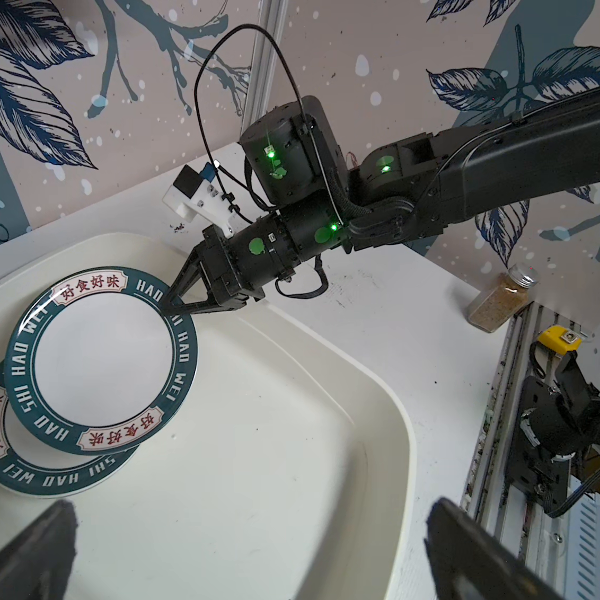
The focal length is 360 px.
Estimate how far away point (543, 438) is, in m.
0.48
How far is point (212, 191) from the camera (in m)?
0.38
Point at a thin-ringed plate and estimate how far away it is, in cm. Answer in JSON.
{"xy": [98, 359], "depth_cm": 38.3}
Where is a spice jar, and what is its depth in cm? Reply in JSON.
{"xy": [497, 303], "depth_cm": 59.4}
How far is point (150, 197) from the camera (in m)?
0.69
